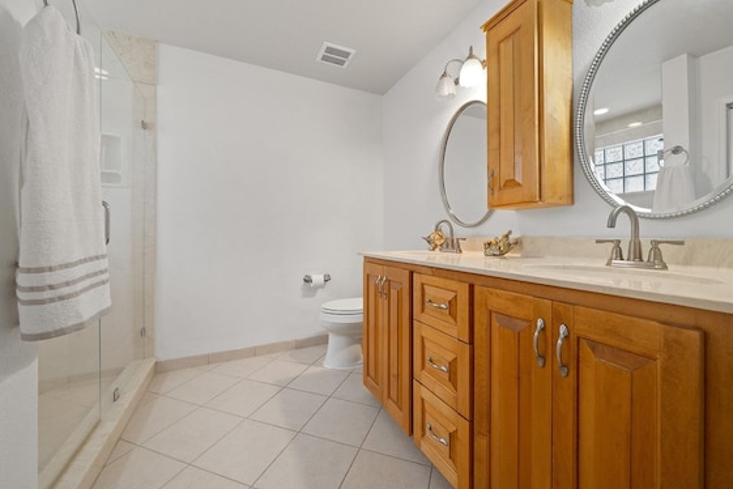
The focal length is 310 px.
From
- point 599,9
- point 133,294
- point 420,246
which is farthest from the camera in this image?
point 420,246

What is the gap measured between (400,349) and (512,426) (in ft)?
1.97

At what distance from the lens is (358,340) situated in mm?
2275

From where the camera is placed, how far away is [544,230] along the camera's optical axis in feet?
4.65

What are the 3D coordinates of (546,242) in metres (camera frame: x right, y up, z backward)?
(0.83, 0.01, -1.39)

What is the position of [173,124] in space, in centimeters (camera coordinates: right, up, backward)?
(-136, 85, -219)

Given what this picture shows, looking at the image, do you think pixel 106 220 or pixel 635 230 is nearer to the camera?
pixel 635 230

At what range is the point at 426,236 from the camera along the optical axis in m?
2.28

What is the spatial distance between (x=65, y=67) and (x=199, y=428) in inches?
61.1

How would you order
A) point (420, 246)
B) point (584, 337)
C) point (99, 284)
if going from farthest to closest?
point (420, 246) > point (99, 284) > point (584, 337)

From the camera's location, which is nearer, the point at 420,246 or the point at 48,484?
the point at 48,484

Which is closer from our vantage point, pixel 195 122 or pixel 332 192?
pixel 195 122

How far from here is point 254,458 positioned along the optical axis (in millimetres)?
1335

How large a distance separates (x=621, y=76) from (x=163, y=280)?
2753 millimetres

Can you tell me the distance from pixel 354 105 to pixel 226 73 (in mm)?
1057

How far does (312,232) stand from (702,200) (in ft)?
7.52

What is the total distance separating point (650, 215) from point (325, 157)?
222cm

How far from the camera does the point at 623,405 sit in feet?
1.90

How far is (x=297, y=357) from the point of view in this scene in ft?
7.96

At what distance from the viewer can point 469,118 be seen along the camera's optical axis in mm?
1851

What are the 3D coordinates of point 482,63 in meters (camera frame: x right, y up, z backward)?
(0.65, 1.01, -1.67)

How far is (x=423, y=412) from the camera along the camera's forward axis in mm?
1220

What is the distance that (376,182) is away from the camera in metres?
2.91
